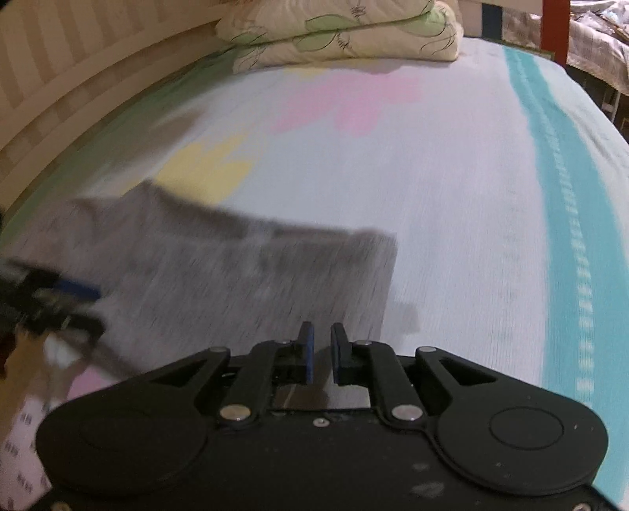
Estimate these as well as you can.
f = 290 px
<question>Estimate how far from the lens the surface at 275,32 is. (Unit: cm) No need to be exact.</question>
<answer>Maybe 62 cm.</answer>
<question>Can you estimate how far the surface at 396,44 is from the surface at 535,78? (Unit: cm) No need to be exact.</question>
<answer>Roughly 41 cm in a straight line.</answer>
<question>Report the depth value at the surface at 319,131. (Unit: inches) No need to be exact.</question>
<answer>Estimated at 16 in.</answer>
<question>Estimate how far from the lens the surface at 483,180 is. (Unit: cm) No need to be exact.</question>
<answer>29 cm from the camera.</answer>
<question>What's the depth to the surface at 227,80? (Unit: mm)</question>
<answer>Somewhere near 748 mm.</answer>
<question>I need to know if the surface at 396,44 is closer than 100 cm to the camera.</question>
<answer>yes</answer>
